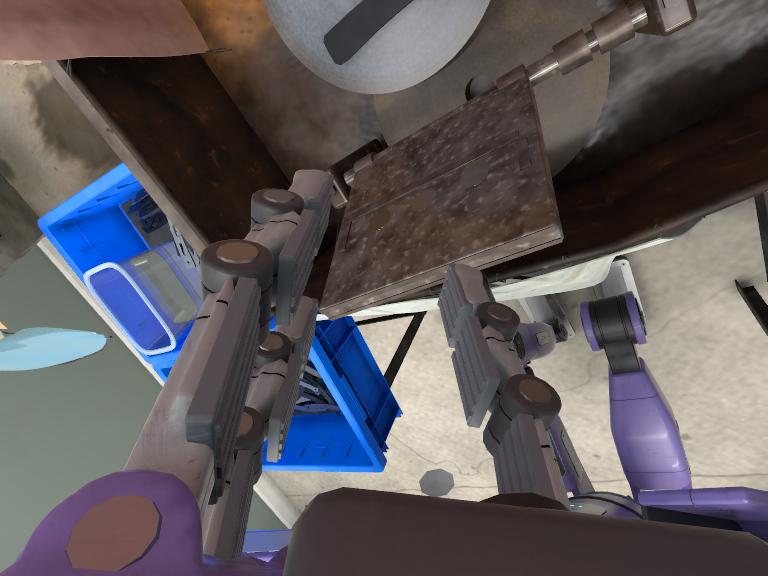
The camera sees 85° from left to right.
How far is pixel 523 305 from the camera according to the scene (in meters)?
1.243

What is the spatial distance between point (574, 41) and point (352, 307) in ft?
0.679

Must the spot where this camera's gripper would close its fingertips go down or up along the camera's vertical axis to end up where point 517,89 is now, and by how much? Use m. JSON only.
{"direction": "up", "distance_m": 0.129}

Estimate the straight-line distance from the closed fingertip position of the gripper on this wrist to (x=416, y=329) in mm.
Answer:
924

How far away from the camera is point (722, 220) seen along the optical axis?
979mm

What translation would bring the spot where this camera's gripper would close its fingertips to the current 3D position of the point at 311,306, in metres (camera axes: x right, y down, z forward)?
(-0.029, 0.003, 0.017)

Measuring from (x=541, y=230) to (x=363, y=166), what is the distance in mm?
189

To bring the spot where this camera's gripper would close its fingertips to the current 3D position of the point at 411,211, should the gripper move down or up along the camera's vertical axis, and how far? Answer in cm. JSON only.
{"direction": "up", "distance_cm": 5.2}

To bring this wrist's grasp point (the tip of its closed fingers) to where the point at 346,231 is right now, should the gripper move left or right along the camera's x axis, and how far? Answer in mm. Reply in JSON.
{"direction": "left", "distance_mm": 26}

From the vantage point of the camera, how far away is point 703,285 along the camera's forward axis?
1066mm

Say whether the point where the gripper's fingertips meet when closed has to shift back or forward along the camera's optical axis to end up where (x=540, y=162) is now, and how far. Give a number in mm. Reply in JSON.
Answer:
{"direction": "forward", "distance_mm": 56}

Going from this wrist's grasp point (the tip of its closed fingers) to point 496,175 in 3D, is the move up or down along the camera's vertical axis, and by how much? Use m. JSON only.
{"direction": "up", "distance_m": 0.065}

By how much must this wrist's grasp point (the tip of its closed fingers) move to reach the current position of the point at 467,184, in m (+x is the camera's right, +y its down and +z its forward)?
(0.047, -0.063, 0.083)

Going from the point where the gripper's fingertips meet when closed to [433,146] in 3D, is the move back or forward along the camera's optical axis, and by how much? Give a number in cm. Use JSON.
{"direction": "forward", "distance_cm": 13.3}

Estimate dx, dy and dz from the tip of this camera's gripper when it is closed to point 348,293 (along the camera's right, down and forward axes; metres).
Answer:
(-0.021, -0.001, 0.094)

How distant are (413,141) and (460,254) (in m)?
0.138

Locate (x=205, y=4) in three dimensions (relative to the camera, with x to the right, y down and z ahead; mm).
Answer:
(-181, -287, 425)

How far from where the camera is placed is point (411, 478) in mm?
1912

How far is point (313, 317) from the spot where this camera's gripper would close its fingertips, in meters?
0.033

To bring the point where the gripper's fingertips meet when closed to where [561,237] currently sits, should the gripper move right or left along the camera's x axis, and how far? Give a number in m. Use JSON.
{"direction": "right", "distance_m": 0.080}
